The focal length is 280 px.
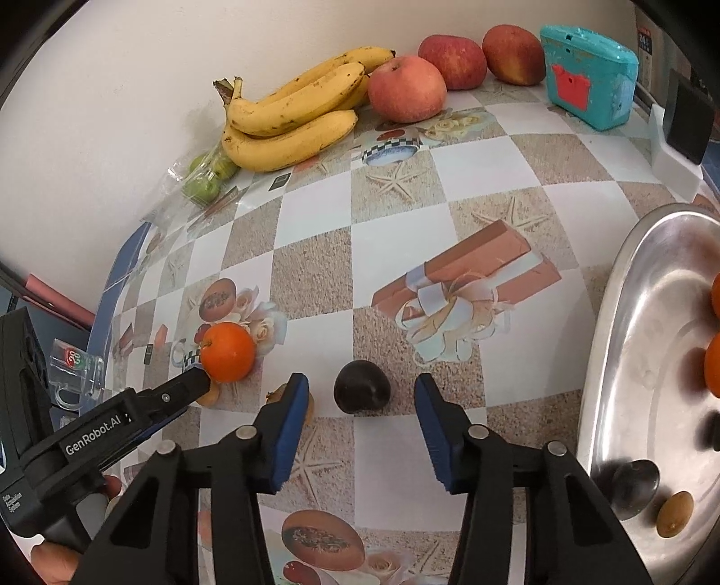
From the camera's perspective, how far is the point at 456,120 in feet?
0.617

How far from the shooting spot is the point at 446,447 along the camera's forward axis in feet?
0.232

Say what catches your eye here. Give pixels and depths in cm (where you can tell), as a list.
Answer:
- orange [227, 345]: 15.4 cm
- dark plum [362, 392]: 12.1 cm
- teal box [590, 77]
- steel tray [630, 360]
- white charger [678, 169]
- glass [74, 365]

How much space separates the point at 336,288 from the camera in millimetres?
170

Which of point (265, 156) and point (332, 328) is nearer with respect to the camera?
point (332, 328)

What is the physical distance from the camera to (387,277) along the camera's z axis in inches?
6.20

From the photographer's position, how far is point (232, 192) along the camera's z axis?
0.294 metres

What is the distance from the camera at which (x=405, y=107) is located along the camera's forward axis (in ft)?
0.606

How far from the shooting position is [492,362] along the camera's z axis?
11.8cm

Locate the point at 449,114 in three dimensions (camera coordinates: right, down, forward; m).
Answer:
(0.083, -0.177, 0.196)

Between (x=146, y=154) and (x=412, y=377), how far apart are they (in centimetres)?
56.1

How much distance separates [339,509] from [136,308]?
0.370 metres

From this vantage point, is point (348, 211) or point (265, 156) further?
point (265, 156)

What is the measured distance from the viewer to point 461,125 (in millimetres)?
183

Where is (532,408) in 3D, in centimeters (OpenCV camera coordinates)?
(7.9, 4.5, 10.2)

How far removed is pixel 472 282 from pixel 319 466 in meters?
0.128

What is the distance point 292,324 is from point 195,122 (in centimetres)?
39.7
